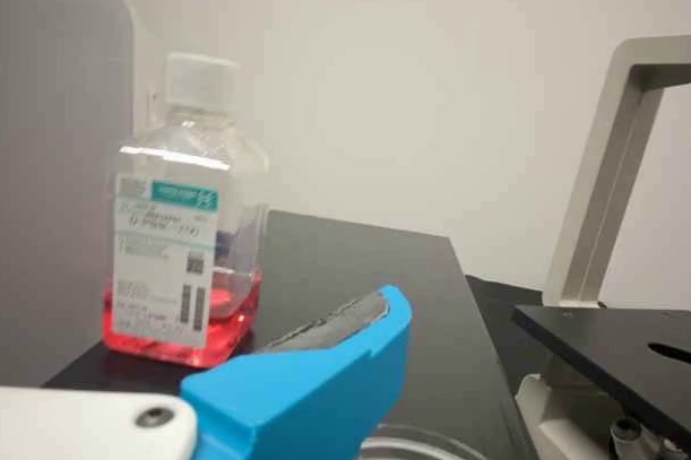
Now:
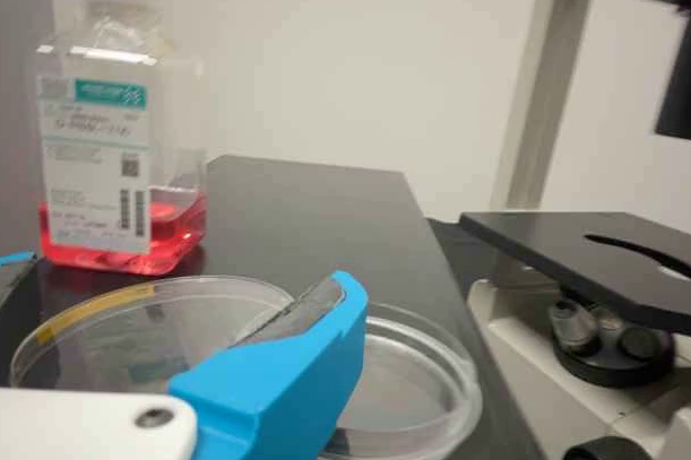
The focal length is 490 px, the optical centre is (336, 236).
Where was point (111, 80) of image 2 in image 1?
[186, 184]
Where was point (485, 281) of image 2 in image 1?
[537, 378]
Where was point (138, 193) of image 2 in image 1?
[200, 290]
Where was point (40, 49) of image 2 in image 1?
[122, 149]
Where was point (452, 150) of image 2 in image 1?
[496, 206]
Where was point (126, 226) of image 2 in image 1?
[184, 320]
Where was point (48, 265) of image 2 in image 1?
[105, 350]
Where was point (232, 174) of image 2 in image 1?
[279, 234]
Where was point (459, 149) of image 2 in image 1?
[503, 205]
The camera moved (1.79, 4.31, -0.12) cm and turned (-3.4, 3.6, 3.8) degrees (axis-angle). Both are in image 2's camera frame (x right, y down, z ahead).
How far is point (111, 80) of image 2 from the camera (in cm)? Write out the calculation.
Match in image 1: (186, 184)
Lens distortion: small
Without the rotation = (186, 184) rotated by (3.4, -3.6, -3.8) degrees = (146, 164)
Disparity in y = 164 − 80 = 84 px
Pixels from centre = 164 − 236 = -72 px
Depth = (focal length × move down − pixels from centre × move ahead) ÷ disparity = (490 × 4.31 − (-72) × (-0.12)) ÷ 84 = (2111.9 − 8.64) ÷ 84 = 2103.26 ÷ 84 = 25.0 cm
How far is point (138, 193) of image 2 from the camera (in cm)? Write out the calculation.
Match in image 1: (200, 290)
Lens distortion: small
Without the rotation = (200, 290) rotated by (3.4, -3.6, -3.8) degrees = (170, 272)
Disparity in y = 272 − 193 = 79 px
Pixels from centre = 272 − 236 = 36 px
Depth = (focal length × move down − pixels from centre × move ahead) ÷ disparity = (490 × 4.31 − 36 × (-0.12)) ÷ 79 = (2111.9 − (-4.32)) ÷ 79 = 2116.22 ÷ 79 = 26.8 cm
